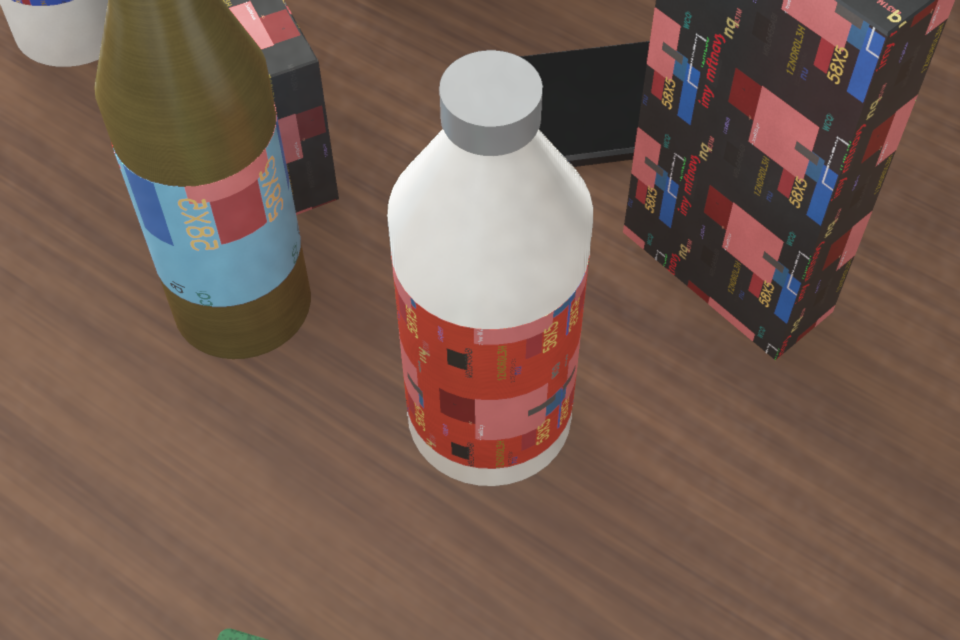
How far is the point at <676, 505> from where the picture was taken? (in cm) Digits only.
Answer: 52.4
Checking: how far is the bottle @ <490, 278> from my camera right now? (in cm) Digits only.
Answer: 41.5
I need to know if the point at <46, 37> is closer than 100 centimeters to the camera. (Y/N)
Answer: Y
